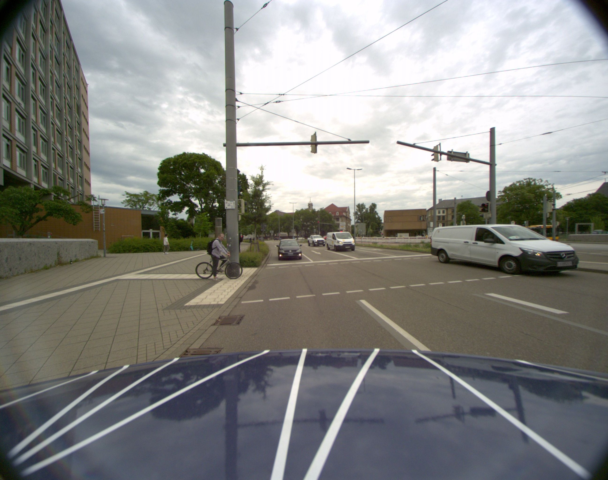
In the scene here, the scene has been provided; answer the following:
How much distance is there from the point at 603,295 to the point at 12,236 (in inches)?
1425

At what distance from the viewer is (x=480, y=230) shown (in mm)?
9086

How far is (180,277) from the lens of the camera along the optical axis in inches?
342

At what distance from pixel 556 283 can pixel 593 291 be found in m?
0.90

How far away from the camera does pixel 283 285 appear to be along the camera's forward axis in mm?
7620

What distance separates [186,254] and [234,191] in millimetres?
13396

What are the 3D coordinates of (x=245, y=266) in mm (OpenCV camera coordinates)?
(-3158, 1293, 11288)

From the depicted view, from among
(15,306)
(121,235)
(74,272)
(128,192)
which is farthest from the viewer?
(128,192)

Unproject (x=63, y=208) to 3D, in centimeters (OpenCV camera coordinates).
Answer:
(-2142, -301, 1891)

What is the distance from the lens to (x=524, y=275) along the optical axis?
25.7ft

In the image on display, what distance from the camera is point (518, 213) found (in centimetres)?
7268

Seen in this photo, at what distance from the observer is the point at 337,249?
21.2m

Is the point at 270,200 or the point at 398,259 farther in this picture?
the point at 270,200

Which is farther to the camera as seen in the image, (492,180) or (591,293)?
(492,180)

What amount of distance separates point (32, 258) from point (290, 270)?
10.8 meters

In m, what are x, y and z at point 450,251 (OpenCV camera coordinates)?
(6.96, 0.43, 10.25)

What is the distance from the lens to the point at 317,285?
7435 mm

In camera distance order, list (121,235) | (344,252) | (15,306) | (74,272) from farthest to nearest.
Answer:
(121,235) > (344,252) > (74,272) > (15,306)

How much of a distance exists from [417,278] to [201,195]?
4209 cm

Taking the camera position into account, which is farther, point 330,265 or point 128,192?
point 128,192

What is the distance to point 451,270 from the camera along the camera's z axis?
31.0 ft

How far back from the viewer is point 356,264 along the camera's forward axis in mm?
12376

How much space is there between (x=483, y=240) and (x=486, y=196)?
5.07 metres
